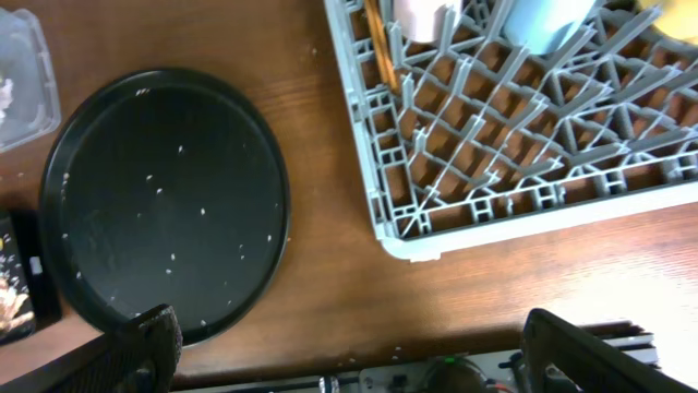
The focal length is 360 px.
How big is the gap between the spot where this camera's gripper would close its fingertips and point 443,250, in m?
0.298

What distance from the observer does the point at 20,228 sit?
51.3 cm

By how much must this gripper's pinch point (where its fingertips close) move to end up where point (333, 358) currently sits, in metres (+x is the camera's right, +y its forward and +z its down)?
(-0.015, 0.330, 0.161)

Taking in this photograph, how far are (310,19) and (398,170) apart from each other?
0.748 feet

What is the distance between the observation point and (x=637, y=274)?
0.369 m

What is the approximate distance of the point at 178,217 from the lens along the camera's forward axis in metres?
0.466

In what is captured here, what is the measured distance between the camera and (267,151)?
44.8cm

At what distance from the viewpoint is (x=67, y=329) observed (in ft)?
1.622

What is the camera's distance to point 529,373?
9.2cm

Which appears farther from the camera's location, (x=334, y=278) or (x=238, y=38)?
(x=238, y=38)

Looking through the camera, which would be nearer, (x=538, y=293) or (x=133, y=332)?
(x=133, y=332)

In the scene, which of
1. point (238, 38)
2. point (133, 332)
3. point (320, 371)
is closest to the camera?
point (133, 332)

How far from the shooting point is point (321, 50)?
44.5 centimetres

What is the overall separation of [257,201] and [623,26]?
0.425m

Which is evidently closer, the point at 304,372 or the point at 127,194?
the point at 304,372

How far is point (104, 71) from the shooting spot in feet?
1.651

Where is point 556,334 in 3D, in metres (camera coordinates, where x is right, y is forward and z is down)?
(0.048, 0.080, 0.032)

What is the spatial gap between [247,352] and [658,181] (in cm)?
49.9

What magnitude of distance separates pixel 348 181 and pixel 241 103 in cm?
17.1

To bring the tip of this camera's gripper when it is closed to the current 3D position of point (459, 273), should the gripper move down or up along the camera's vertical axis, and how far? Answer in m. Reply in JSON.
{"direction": "down", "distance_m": 0.053}

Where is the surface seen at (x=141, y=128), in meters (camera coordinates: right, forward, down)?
(-0.280, 0.482, -0.093)

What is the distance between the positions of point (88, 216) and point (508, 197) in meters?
0.547

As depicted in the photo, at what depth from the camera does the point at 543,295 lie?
38.5 centimetres

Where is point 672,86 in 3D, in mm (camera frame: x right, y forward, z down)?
(328, 353, -110)

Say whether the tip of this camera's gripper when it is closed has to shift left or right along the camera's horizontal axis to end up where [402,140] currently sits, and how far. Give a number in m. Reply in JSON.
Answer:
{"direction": "right", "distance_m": 0.064}

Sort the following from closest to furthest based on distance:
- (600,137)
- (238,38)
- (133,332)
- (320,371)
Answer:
1. (133,332)
2. (600,137)
3. (320,371)
4. (238,38)

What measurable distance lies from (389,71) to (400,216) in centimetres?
16.3
